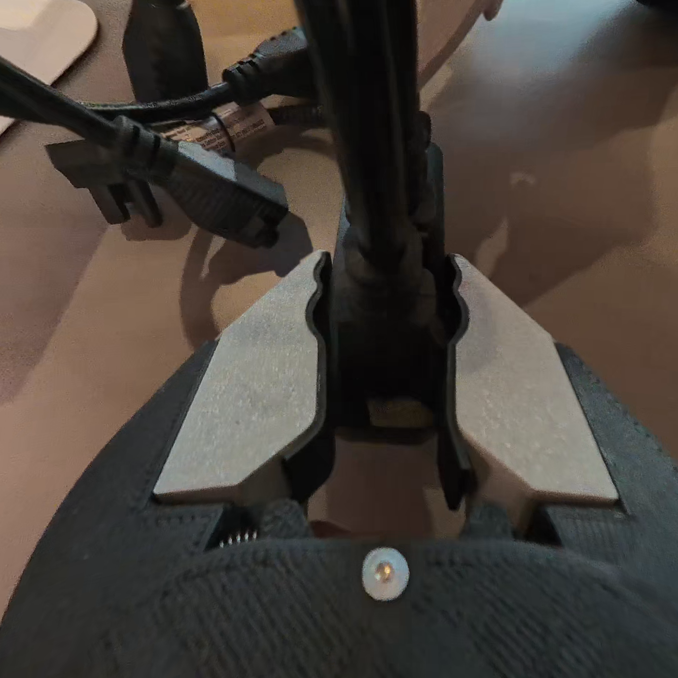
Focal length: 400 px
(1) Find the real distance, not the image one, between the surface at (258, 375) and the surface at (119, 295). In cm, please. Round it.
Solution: roughly 14 centimetres
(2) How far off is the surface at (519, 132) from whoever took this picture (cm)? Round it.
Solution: roughly 18 centimetres
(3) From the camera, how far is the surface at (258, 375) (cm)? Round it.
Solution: roughly 9 centimetres
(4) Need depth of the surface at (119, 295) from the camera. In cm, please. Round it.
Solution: roughly 19 centimetres
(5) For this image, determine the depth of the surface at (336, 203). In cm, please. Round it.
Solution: roughly 19 centimetres
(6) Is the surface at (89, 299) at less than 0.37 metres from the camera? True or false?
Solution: true
